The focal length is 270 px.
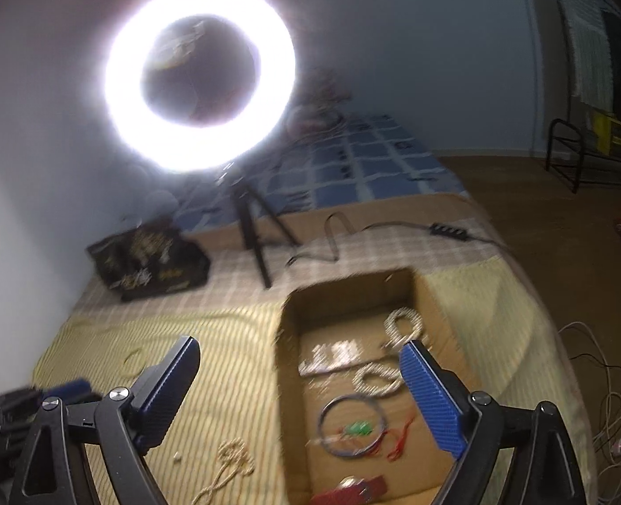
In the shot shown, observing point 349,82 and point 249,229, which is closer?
point 249,229

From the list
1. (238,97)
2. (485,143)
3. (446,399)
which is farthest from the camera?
(485,143)

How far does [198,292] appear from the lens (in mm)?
460

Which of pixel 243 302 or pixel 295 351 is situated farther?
pixel 243 302

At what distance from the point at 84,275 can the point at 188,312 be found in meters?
0.441

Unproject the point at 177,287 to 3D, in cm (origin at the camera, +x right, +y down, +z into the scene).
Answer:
(-25.0, 6.4, 46.6)

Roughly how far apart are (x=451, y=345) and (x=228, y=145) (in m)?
0.368

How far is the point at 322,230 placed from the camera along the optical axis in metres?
0.533

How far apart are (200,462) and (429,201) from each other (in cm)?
61.4

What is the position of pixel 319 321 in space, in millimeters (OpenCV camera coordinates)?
(12, 91, 353)

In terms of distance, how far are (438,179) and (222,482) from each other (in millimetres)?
763

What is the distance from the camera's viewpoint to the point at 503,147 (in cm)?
144.9

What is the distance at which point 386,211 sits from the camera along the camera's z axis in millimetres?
543

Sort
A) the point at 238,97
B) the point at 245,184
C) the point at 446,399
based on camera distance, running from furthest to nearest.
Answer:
the point at 245,184, the point at 238,97, the point at 446,399

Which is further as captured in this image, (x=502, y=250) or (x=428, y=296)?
(x=502, y=250)

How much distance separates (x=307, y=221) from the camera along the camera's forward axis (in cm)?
56.9

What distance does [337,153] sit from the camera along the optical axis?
0.929 metres

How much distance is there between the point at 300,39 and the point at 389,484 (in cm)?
168.7

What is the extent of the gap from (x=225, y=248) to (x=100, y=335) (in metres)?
0.331

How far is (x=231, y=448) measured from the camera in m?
0.237

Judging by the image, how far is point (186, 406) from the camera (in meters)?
0.285

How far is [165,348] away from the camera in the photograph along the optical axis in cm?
36.8

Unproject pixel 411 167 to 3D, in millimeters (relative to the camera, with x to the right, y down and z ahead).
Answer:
(300, -251, 739)
